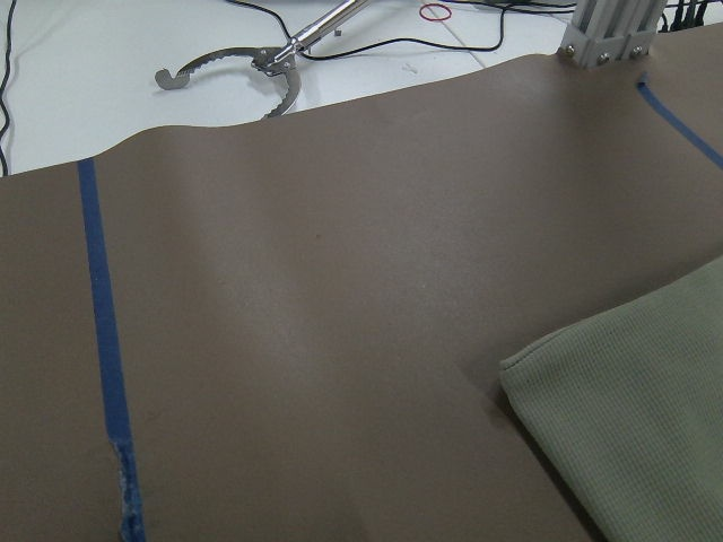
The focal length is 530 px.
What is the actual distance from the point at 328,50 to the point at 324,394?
495mm

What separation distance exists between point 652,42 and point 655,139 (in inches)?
5.28

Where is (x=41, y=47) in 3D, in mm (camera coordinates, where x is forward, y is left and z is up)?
(614, 377, 266)

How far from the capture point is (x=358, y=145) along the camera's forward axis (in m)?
0.359

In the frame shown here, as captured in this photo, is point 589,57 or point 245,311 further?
point 589,57

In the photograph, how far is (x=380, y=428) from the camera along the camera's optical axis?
0.239 meters

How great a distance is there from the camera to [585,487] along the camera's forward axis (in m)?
0.224

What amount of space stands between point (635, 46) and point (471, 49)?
25.3 cm

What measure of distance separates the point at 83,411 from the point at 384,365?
14.2 cm

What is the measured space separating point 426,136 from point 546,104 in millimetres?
100

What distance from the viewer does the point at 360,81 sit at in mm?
587

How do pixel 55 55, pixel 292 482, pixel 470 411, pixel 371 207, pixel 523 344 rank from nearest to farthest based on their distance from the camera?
1. pixel 292 482
2. pixel 470 411
3. pixel 523 344
4. pixel 371 207
5. pixel 55 55

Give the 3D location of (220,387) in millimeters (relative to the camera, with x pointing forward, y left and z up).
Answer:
(250, 67, -54)

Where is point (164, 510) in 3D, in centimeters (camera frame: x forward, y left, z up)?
(21.6, 8.1, -9.8)

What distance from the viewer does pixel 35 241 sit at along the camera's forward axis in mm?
302

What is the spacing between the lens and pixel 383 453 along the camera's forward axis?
9.14 inches

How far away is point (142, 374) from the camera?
0.253m

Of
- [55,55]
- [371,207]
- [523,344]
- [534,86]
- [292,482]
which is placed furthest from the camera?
[55,55]

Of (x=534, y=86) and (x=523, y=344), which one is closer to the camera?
(x=523, y=344)

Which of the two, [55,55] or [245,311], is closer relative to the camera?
[245,311]

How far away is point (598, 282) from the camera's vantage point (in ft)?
0.955

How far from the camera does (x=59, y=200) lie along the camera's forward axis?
1.055 ft

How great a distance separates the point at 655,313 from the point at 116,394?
0.901 feet
